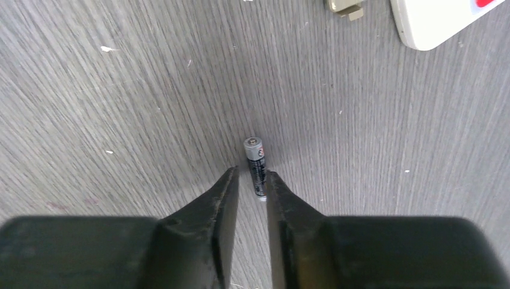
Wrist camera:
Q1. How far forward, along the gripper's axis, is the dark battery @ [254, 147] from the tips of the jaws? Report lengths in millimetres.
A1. Roughly 10mm.

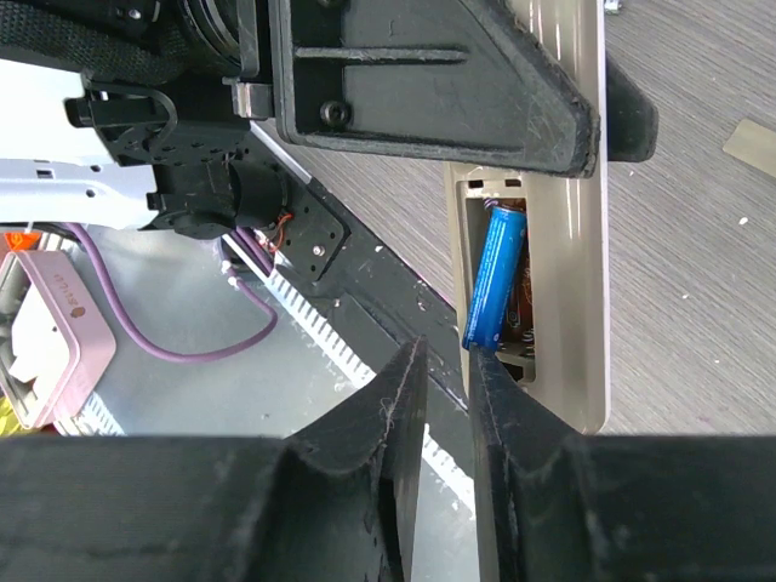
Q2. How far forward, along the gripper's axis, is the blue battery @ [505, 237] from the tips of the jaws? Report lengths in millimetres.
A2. Roughly 21mm.

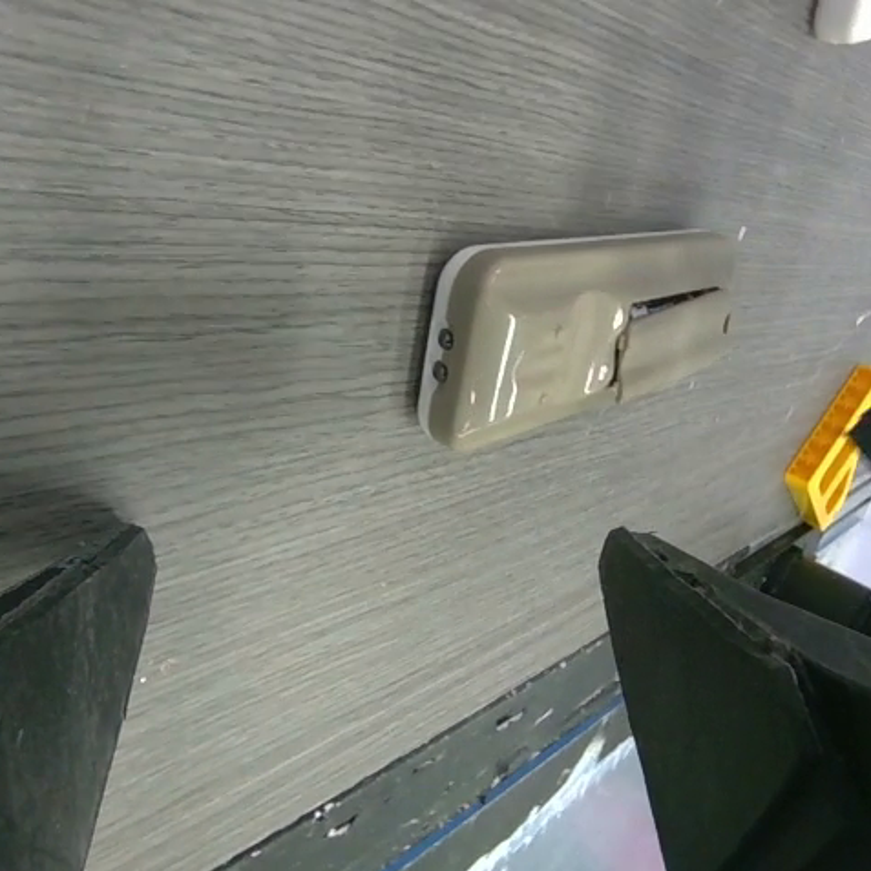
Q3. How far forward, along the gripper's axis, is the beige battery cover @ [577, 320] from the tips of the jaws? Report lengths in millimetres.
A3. Roughly 65mm.

